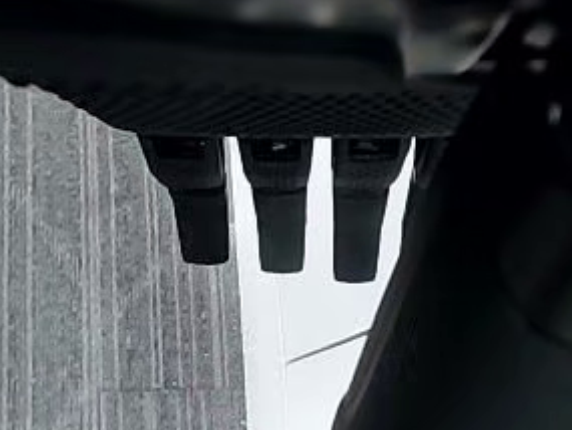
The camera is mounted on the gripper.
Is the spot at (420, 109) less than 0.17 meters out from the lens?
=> yes
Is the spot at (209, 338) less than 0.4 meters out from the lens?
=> no
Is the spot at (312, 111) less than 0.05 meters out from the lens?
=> no
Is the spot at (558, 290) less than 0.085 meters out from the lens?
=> yes
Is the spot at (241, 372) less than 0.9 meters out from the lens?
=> yes
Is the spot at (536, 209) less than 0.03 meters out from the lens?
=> no
